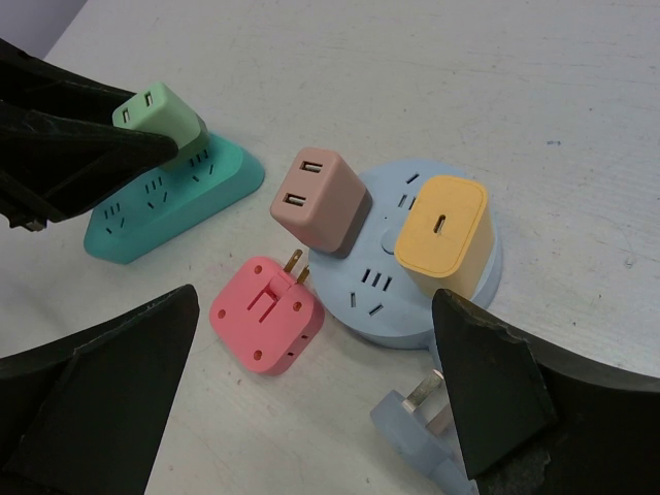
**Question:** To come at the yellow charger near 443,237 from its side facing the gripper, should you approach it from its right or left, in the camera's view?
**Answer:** Left

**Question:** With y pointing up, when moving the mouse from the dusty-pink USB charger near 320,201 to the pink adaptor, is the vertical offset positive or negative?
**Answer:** Negative

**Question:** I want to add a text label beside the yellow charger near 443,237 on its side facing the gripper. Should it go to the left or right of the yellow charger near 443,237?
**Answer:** Left

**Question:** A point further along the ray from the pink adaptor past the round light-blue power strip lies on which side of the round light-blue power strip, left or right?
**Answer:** Right

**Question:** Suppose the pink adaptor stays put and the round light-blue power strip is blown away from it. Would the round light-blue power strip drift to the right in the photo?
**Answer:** Yes

